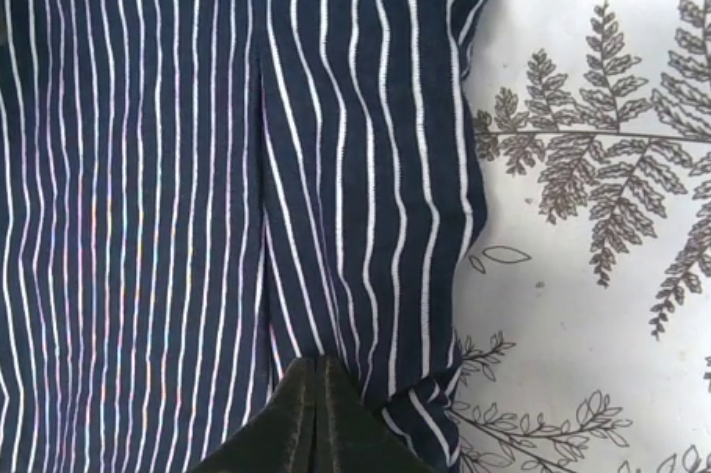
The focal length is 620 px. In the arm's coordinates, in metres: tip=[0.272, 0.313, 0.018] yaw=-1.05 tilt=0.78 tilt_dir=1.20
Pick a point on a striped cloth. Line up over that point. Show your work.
Striped cloth: pixel (230, 185)
Spot straight below the gripper: (329, 365)
Gap right in the picture ≈ -0.026 m
Gap up in the picture ≈ 0.044 m
Picture right, in the arm's axes = (cos(yaw), sin(yaw)) = (cos(-1.05), sin(-1.05)) = (0.498, -0.867)
Picture up, in the arm's axes = (-sin(yaw), cos(yaw)) = (0.867, 0.498)
Move = gap right × picture right + gap up × picture up = -0.026 × (0.498, -0.867) + 0.044 × (0.867, 0.498) = (0.025, 0.044) m
Goal = tip + move = (0.272, 0.313) + (0.025, 0.044) = (0.297, 0.357) m
Length of the move = √(0.025² + 0.044²) = 0.051 m
Already lined up (within 0.02 m)? 0.051 ≥ 0.02, so no
